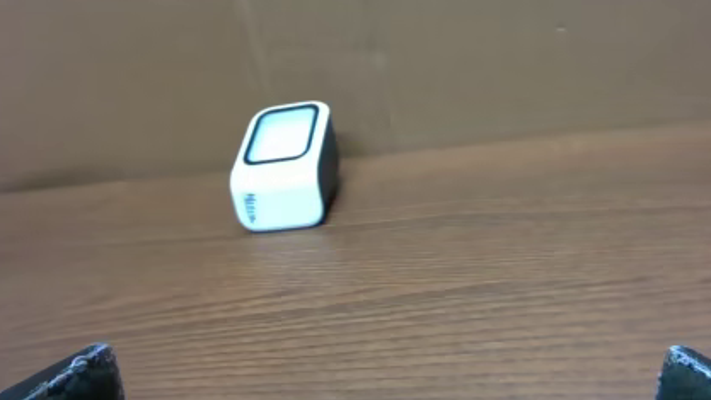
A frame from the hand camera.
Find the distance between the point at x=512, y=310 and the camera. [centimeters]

roughly 37.1 cm

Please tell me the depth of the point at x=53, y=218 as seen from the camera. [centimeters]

roughly 71.7 cm

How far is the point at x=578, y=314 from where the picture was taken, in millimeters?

roughly 352 mm

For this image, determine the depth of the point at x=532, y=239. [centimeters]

roughly 43.5 cm

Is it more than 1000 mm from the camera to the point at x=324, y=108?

no

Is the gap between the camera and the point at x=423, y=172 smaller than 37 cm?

no

